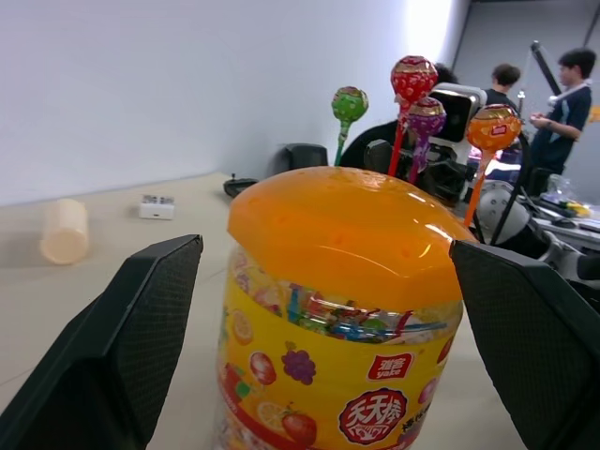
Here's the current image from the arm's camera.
(1) Work out how far the spot at [262, 265] is from the camera's viewpoint. (Unit: m) No need to be exact. Number only.
Solution: 0.14
(2) Is the spot at [386, 267] at less than 0.07 m from the camera?
Solution: no
(3) Depth-wise, the spot at [333, 388] or the spot at [552, 284]: which comes first?
Solution: spot at [552, 284]
(4) is the spot at [350, 346] further away than 0.3 m from cam
Solution: no
(5) What's the straight distance from the spot at [552, 284] over to the spot at [357, 271], in m? No need to be exact. Number only.
Solution: 0.06
